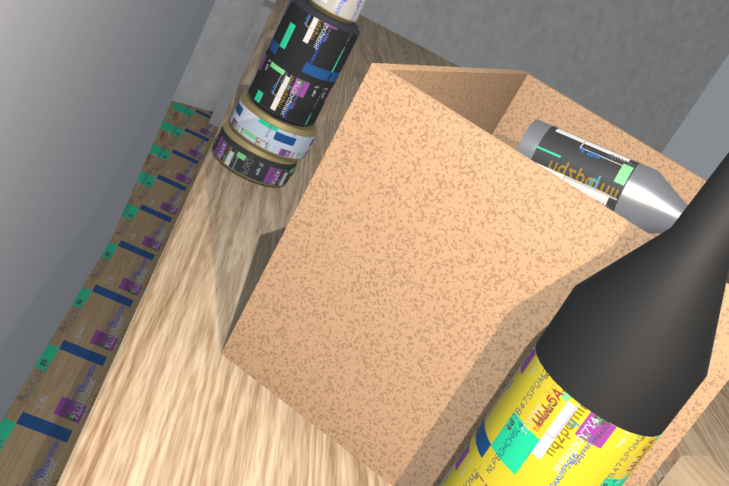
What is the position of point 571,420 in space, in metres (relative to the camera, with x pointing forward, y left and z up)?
(0.422, -0.099, -0.085)

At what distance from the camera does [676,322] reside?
15.95 inches

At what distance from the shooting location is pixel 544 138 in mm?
724

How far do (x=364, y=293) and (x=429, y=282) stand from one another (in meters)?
0.043

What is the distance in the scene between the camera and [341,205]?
53.8 centimetres

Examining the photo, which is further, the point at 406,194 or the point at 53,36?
the point at 53,36

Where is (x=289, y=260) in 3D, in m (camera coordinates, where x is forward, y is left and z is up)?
(0.559, 0.047, -0.011)

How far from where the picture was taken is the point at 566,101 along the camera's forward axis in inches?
33.03

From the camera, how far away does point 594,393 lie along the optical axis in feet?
1.362

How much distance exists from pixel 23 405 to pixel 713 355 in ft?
5.114

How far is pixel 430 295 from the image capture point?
20.66 inches

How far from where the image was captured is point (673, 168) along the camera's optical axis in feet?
2.661

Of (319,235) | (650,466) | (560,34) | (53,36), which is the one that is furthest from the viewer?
(560,34)

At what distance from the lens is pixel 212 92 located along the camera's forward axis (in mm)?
3779

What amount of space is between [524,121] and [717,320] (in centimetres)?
46.7

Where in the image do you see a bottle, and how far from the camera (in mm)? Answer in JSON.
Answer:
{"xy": [604, 176], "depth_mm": 703}

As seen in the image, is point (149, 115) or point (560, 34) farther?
point (560, 34)

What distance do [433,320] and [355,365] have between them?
63 mm
